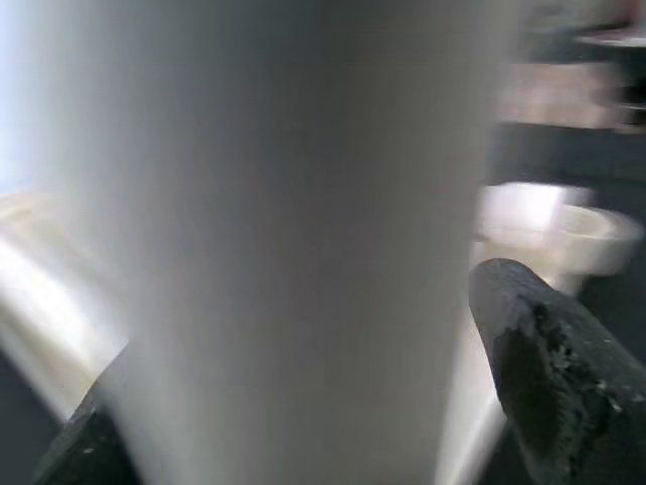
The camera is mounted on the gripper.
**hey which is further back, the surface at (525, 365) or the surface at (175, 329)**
The surface at (175, 329)

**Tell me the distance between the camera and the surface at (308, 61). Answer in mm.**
About 105 mm

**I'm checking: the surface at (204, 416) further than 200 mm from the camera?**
No

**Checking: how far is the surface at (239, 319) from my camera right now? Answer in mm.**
About 89 mm

